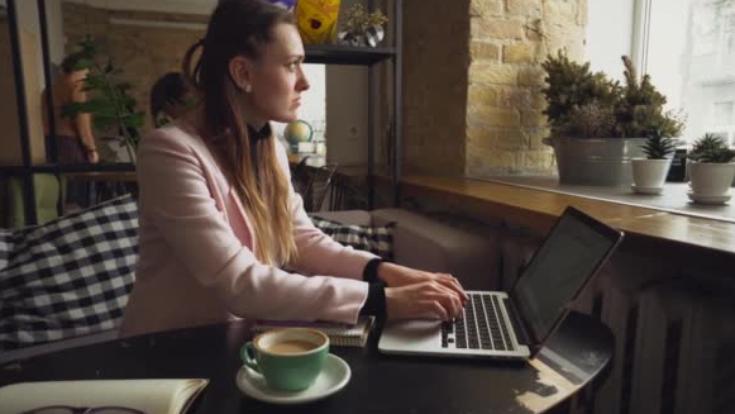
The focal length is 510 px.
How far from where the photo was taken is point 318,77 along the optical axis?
20.7 feet

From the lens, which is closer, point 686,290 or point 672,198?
point 686,290

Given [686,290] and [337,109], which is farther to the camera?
[337,109]

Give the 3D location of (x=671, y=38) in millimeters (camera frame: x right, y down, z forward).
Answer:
(1290, -715, 2153)

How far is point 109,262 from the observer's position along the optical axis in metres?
1.47

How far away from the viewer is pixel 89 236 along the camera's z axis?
4.78 feet

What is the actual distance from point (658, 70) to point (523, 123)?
66 centimetres

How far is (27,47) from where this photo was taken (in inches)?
116

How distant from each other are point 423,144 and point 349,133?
2.38 ft

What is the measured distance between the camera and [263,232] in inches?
44.2

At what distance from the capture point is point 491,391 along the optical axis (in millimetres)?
628

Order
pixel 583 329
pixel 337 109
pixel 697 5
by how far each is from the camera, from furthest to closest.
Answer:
pixel 337 109 → pixel 697 5 → pixel 583 329

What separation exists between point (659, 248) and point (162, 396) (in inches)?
33.9

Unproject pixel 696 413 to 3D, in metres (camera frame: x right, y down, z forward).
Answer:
(0.67, 0.42, 1.03)

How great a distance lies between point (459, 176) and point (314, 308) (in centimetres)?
138

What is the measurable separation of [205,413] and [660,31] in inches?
94.1

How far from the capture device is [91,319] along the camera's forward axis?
4.58 feet

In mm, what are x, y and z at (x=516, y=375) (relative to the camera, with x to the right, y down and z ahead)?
(199, 225, 674)

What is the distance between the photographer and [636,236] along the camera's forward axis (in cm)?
98

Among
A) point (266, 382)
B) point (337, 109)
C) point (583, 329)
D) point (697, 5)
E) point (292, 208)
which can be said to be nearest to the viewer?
point (266, 382)

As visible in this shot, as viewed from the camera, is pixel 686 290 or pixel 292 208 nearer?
pixel 686 290

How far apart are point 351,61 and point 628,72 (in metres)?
1.21

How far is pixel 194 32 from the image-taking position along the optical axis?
699cm
